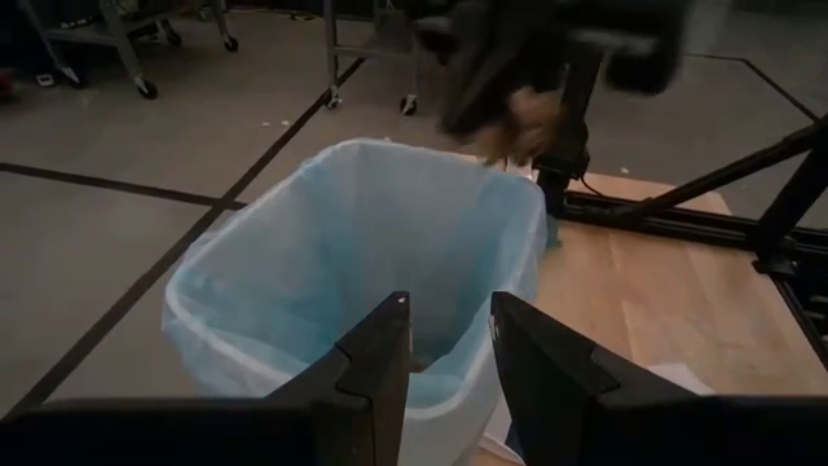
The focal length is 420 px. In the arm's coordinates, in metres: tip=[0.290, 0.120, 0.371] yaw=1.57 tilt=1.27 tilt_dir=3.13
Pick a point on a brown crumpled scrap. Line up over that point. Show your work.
Brown crumpled scrap: at (520, 114)
Going straight down, the gripper lands: below the picture
Offset right in the picture ≈ 0.057 m
Offset up in the picture ≈ 0.187 m
Picture right, in the arm's axes = (cos(yaw), sin(yaw)) = (cos(1.57), sin(1.57)) = (0.001, 1.000)
Picture up, in the arm's axes = (-sin(yaw), cos(yaw)) = (-1.000, 0.001)
Move = offset right · picture right + offset up · picture up = 0.057 · (0.001, 1.000) + 0.187 · (-1.000, 0.001) = (-0.187, 0.057) m
Goal = tip + move = (0.290, 0.120) + (-0.187, 0.057) = (0.103, 0.177) m
Length of the move = √((-0.187)² + 0.057²) = 0.195 m
Lined up to begin with (within 0.02 m)? 0.195 ≥ 0.02, so no
